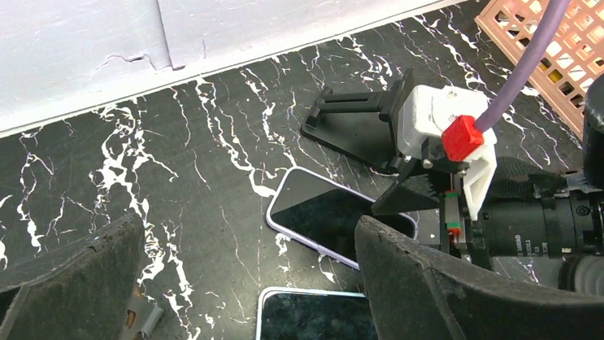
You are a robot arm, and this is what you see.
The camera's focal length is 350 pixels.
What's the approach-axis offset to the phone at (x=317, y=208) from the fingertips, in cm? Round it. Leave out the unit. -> 13
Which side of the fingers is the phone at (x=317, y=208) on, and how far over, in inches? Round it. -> 3 to the right
